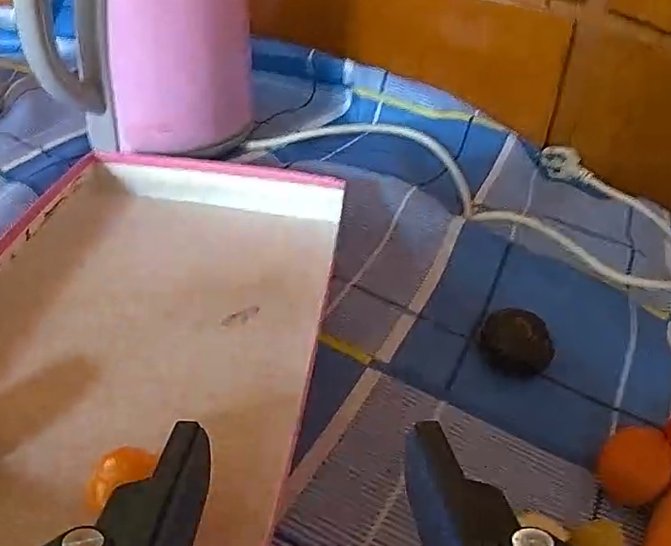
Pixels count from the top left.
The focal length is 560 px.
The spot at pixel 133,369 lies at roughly 259 millimetres from the camera.
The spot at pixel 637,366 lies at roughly 303 millimetres from the camera.
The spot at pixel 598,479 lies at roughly 236 millimetres from the camera.
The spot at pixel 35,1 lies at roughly 291 millimetres from the camera.
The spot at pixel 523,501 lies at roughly 232 millimetres from the camera.
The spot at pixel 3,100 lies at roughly 521 millimetres from the camera.
